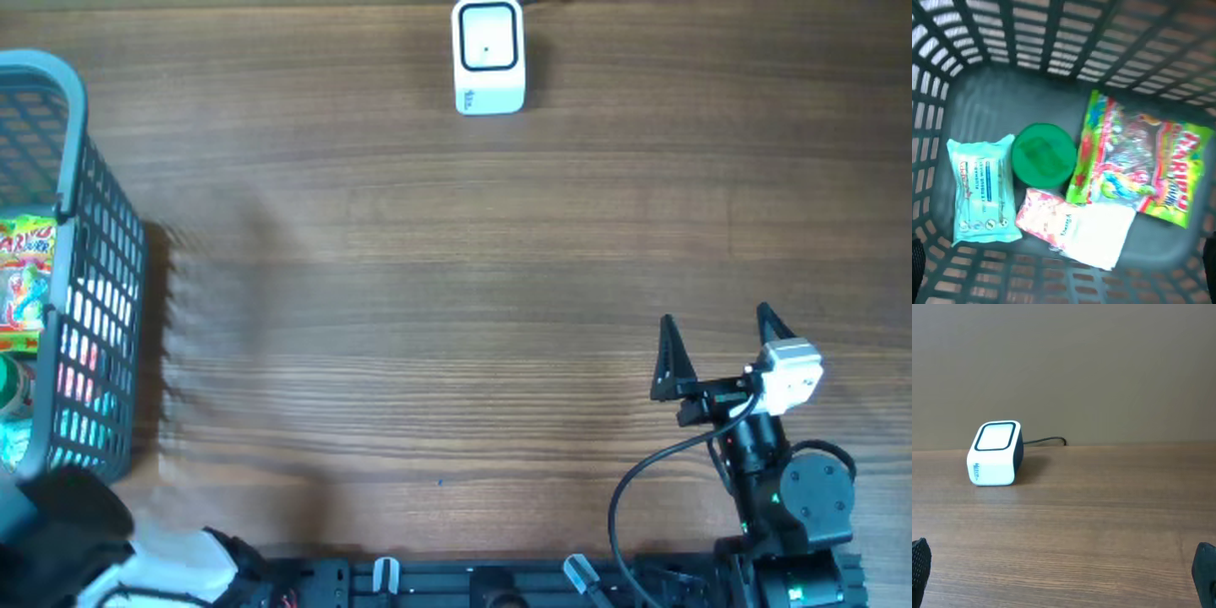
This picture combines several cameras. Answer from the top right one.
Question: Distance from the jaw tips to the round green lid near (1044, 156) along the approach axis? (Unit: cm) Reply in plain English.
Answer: The gripper's remaining advance to be level with the round green lid near (1044, 156) is 17.7 centimetres.

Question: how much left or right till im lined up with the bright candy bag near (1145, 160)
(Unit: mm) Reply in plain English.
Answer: In the left-right direction, the bright candy bag near (1145, 160) is displaced from the claw by 96 millimetres to the right.

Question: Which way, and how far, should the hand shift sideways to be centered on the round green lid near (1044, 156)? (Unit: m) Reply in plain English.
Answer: The sideways correction needed to align the end effector with the round green lid near (1044, 156) is 0.022 metres to the left.

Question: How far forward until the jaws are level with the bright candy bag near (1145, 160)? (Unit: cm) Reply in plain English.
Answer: The fingertips would draw even with the bright candy bag near (1145, 160) after a forward move of 22.4 centimetres.

